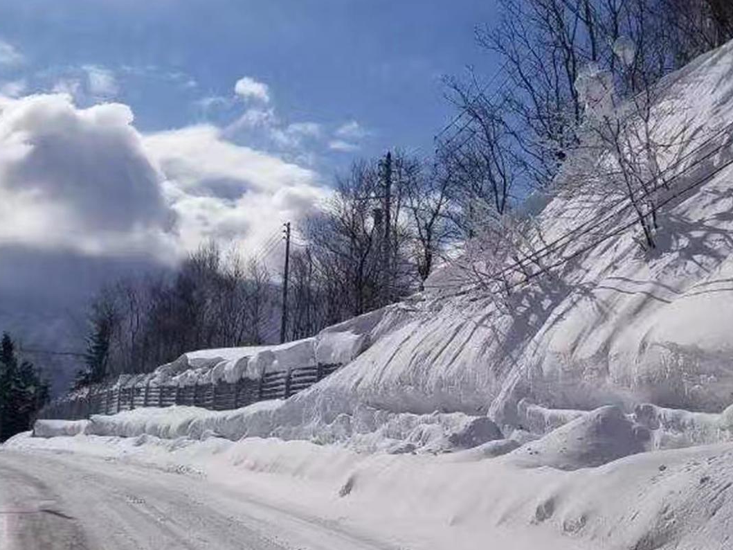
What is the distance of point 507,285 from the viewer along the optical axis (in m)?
23.6

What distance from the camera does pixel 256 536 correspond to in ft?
43.3

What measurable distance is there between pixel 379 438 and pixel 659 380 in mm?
8183

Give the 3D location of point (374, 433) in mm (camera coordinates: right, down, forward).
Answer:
(182, 3335, 23392)

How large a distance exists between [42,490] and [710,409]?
12.0m

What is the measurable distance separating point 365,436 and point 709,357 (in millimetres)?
10130

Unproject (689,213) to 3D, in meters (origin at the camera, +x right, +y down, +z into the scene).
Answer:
(5.71, -1.08, 19.79)

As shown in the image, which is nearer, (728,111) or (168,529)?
(168,529)

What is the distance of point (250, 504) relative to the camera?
59.2 feet

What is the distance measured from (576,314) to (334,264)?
42.3m

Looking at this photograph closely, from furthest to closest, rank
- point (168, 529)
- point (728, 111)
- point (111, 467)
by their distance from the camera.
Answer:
point (111, 467) → point (728, 111) → point (168, 529)

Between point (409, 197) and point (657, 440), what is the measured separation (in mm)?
35200

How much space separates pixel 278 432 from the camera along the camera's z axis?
30481mm

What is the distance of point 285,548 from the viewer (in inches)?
476

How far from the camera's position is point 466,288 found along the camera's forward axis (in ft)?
84.6

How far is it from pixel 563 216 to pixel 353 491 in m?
9.53

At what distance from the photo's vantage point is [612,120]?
2024 cm

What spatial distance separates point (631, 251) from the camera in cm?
2050

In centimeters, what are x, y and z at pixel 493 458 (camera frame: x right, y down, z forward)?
(181, 262, 1594)

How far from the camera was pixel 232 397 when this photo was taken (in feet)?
131

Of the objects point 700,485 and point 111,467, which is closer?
point 700,485

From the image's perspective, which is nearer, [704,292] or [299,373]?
[704,292]

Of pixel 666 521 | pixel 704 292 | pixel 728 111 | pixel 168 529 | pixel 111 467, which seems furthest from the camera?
pixel 111 467
